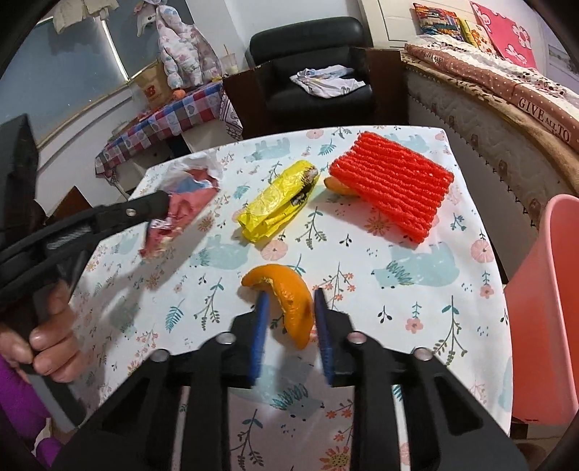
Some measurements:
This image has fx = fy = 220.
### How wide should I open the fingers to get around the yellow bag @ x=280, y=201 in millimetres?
35 millimeters

